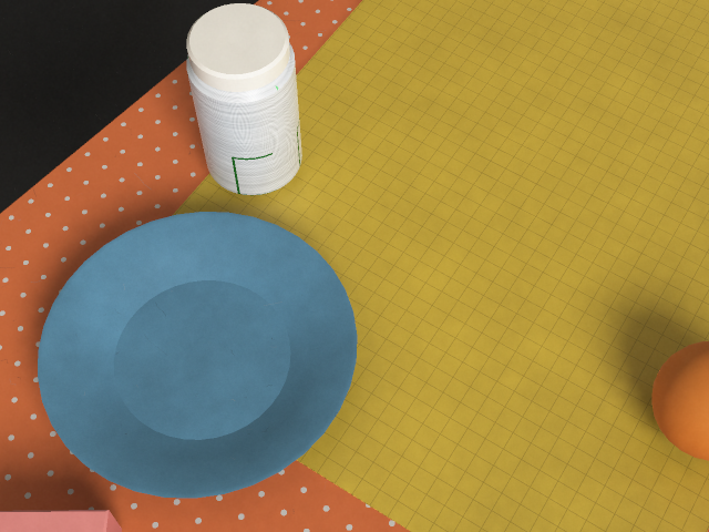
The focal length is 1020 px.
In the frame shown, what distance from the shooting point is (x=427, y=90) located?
741mm

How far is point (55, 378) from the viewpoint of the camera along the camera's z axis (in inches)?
23.76

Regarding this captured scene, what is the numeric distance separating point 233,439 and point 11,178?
1243 mm

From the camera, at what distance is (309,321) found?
63.2cm

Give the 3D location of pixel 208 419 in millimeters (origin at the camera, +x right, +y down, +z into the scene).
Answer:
(-87, 91, 606)

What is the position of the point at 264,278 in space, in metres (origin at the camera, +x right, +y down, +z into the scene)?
(-0.058, 0.008, 0.650)

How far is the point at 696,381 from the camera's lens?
0.557 metres

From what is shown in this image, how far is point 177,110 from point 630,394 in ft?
1.214

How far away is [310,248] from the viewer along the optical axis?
2.118 ft

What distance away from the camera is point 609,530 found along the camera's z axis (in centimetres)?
57.5

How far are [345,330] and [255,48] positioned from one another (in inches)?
6.96

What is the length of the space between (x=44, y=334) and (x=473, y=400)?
10.32 inches

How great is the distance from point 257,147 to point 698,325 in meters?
0.301

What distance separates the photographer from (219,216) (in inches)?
25.92

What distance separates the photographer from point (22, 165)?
1.721 m

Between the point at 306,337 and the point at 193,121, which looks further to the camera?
the point at 193,121

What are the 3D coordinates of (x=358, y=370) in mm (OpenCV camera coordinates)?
(2, 65, 626)

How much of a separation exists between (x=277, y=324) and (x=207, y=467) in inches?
4.07

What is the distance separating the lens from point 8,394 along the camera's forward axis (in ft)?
2.035
